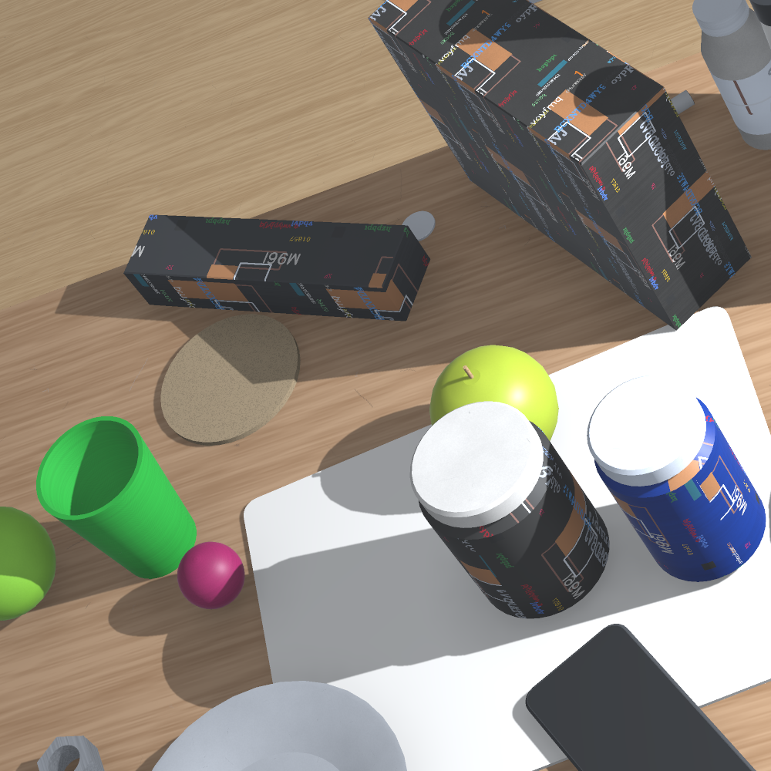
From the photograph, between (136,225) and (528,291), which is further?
(136,225)

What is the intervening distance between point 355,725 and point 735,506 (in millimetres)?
245

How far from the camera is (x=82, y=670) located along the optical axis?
156.8 cm

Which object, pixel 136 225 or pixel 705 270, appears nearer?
pixel 705 270

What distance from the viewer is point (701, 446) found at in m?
1.34

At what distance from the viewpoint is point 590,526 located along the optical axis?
1.43 meters

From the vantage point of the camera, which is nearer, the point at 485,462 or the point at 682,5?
the point at 485,462

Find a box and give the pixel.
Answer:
[570,144]

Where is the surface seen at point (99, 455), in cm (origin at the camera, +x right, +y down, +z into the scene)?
(-17.2, 4.2, 157.1)

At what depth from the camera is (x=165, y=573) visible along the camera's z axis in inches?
62.22

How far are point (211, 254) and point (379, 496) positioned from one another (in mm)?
218

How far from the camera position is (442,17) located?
59.47 inches

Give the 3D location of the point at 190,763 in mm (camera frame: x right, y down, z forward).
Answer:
(-110, 214, 1477)

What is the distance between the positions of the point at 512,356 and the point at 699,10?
228 mm

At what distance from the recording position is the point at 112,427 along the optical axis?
61.07 inches

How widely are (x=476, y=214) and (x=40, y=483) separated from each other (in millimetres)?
324

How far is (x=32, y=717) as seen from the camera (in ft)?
5.13

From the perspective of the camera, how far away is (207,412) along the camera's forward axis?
163.7 centimetres
